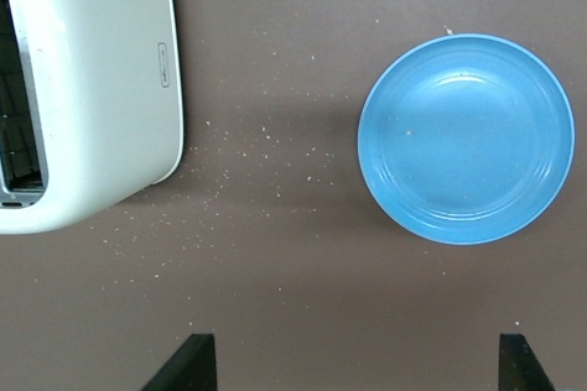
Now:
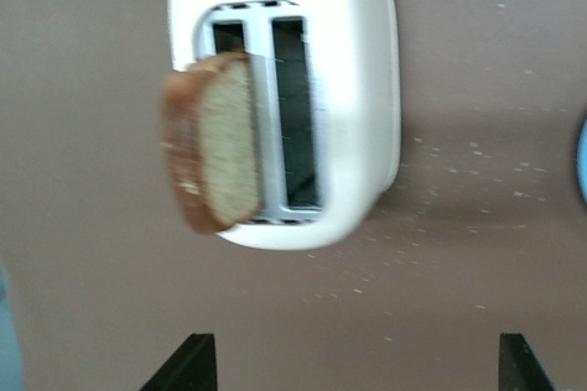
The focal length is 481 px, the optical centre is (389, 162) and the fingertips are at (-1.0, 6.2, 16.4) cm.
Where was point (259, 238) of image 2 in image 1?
out of view
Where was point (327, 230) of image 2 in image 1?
[50, 213]
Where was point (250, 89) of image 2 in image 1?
out of view
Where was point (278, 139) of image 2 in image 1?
out of view
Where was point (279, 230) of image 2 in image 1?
out of view
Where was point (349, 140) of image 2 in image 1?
[67, 120]
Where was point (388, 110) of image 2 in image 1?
[159, 91]
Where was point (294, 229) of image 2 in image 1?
[14, 212]
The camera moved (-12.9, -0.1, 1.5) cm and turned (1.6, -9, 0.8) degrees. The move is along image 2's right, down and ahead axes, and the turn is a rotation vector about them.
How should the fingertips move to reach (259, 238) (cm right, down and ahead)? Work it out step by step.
Match in image 1: out of view, so can't triangulate
Depth by eye ≈ 34.0 cm
Right of the camera = (x - centre x) × depth / focal length = (259 - 389) × 34.0 / 481 = -9.2 cm
Down from the camera = (y - centre y) × depth / focal length = (238 - 162) × 34.0 / 481 = 5.4 cm
Offset = (right, down, depth) - fingertips = (-9.2, 5.4, 34.0) - (-1.0, 6.2, 16.4) = (-8.2, -0.8, 17.6) cm
Between the fingers? no
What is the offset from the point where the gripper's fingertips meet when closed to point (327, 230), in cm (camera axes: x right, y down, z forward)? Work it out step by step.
Match in image 1: (50, 213)
Lens distortion: small
Without the rotation = (50, 213) rotated by (-1.6, 9, -0.8) degrees = (152, 225)
Shift in x = 152 - 327 = -175 px
Pixels from centre = 152 - 389 = -237 px
Depth = (focal length × move right - pixels from centre × move ahead) / shift = (481 × (-12.9) - (-237) × 1.5) / (-175) = (-6204.9 - (-355.5)) / (-175) = -5849.4 / (-175) = 33.4 cm
Right of the camera = (x - centre x) × depth / focal length = (327 - 389) × 33.4 / 481 = -4.3 cm
Down from the camera = (y - centre y) × depth / focal length = (230 - 162) × 33.4 / 481 = 4.7 cm
Offset = (right, down, depth) - fingertips = (-4.3, 4.7, 33.4) - (-1.0, 6.2, 16.4) = (-3.3, -1.5, 17.0) cm
Between the fingers? no
